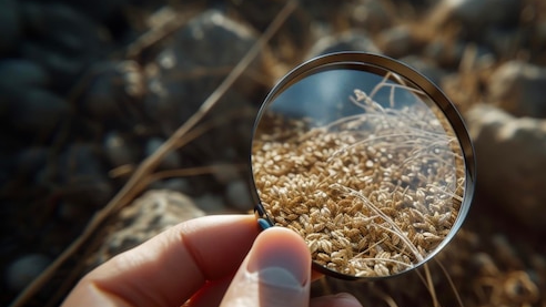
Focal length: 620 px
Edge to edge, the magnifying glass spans 74 mm.
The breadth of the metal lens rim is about 70 mm.
